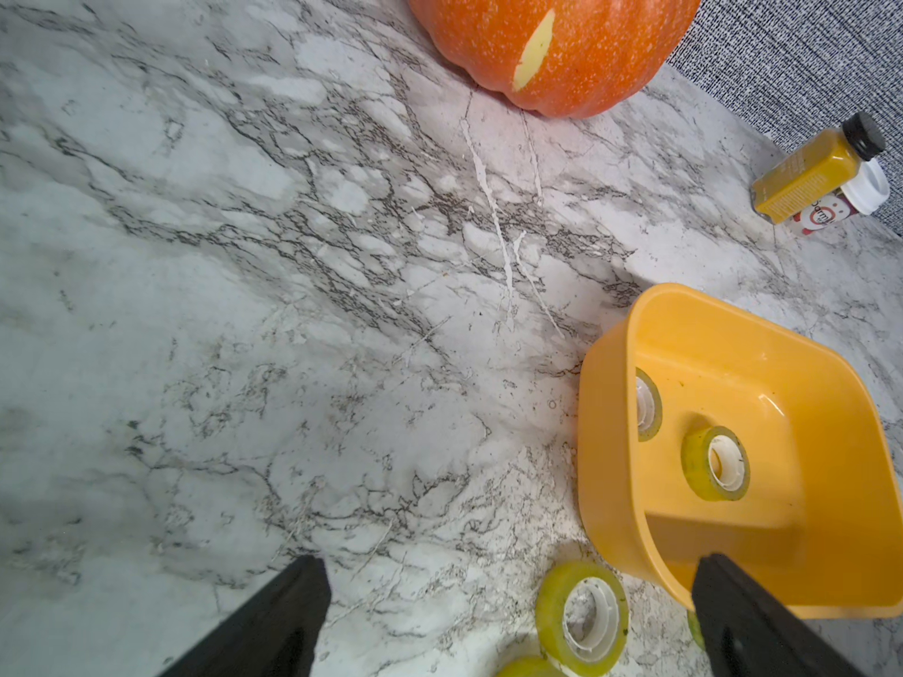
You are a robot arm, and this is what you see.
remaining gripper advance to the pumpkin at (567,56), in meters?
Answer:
0.221 m.
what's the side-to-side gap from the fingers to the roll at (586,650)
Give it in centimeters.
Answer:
Right 4.1 cm.
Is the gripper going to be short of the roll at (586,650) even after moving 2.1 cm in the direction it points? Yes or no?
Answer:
Yes.
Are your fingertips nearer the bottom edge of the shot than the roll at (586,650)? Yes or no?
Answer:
No.
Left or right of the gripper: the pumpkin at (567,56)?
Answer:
Right.
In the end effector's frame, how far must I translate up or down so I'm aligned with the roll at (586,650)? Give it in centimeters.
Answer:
Down 12.3 cm.
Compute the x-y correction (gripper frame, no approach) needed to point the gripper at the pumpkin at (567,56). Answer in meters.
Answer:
Right 0.038 m, up 0.132 m.
